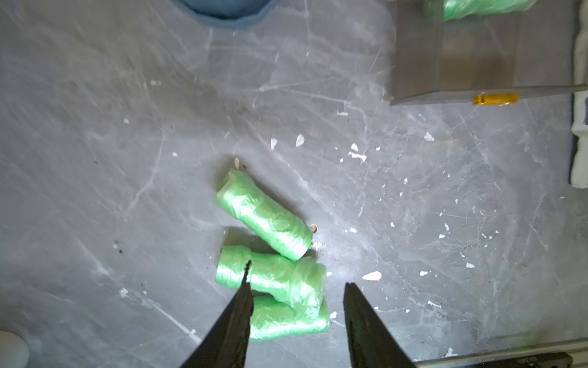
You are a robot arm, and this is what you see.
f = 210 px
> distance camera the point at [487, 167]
Approx. 11.1 inches
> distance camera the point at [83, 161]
Approx. 7.6 inches
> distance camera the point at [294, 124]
Approx. 8.9 inches
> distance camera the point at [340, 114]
Approx. 9.2 inches
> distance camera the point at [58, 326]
Approx. 8.1 inches
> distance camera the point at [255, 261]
Approx. 8.1 inches
